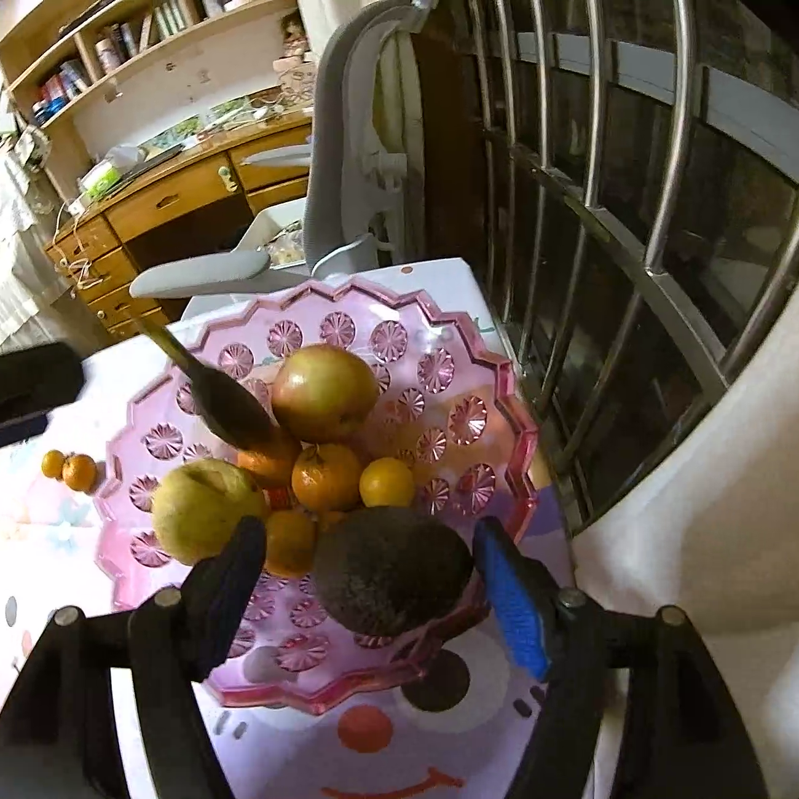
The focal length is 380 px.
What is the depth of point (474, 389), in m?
0.208
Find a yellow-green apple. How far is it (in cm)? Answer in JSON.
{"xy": [204, 506], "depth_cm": 18.1}
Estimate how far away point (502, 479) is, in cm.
17.3
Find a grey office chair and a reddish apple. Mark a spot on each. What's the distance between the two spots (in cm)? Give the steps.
Grey office chair: pixel (361, 153), depth ≈ 43.0 cm
Reddish apple: pixel (324, 393), depth ≈ 20.9 cm
Difference in the image plane ≈ 36.2 cm
Depth difference = 43.0 - 20.9 = 22.1 cm
Total distance = √(difference in the image plane² + depth difference²) = √(36.2² + 22.1²) = 42.4 cm
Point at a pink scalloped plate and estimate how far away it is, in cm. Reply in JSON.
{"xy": [497, 393], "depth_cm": 19.1}
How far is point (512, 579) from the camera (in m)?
0.082
